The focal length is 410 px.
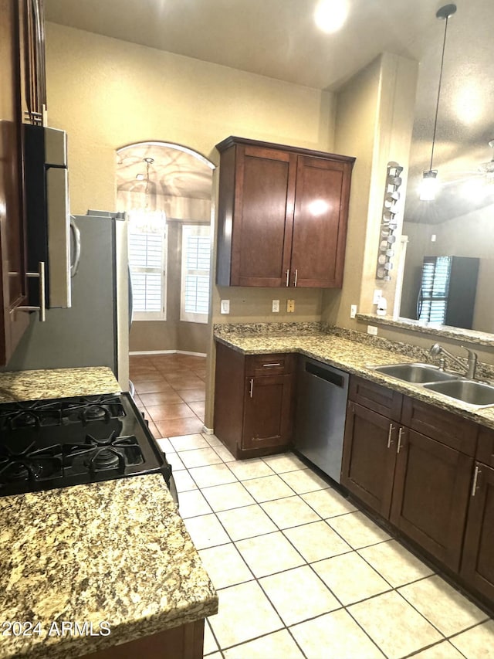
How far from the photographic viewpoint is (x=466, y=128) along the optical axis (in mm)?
4176

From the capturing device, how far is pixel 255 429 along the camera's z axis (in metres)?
3.18

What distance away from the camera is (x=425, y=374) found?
2.67m

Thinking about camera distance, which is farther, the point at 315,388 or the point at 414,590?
the point at 315,388

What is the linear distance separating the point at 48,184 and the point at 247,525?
2.11m

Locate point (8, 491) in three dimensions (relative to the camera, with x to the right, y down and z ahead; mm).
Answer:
(-617, 418, 1046)

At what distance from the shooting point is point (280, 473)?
9.99 feet

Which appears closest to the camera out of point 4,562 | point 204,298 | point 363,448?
point 4,562

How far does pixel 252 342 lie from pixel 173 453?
110 centimetres

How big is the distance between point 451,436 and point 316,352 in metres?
1.17

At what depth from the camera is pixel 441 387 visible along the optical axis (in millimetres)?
2451

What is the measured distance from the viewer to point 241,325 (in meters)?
3.55

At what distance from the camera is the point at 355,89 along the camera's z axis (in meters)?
3.36

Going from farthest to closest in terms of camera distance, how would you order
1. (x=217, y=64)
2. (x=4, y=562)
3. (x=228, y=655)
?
1. (x=217, y=64)
2. (x=228, y=655)
3. (x=4, y=562)

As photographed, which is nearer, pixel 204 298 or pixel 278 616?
pixel 278 616

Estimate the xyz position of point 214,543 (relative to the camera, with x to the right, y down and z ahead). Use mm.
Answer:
(-178, 1185, 2246)

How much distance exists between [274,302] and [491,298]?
4.35m

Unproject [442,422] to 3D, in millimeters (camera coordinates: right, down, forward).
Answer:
(970, 459, 2008)

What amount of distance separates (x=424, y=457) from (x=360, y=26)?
9.19 feet

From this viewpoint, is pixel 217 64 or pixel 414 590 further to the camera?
pixel 217 64

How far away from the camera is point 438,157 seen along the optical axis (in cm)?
480

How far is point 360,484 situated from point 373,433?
1.23ft

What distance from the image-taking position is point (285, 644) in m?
1.66
